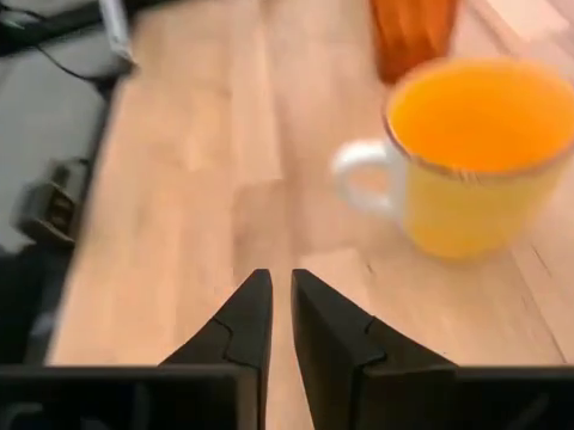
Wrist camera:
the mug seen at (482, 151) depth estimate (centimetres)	22.9
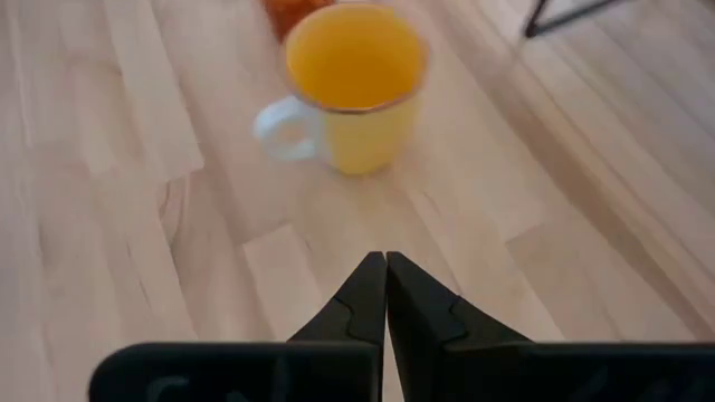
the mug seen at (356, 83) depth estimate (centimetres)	25.6
